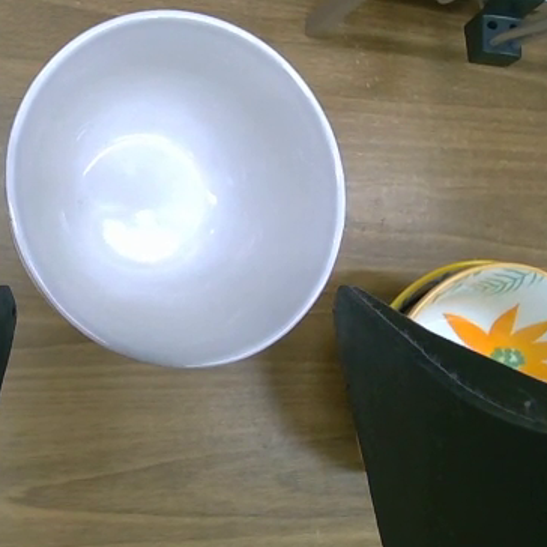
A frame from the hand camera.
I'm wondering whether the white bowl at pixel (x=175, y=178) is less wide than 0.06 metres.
No
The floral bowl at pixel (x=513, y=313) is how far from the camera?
0.267 metres
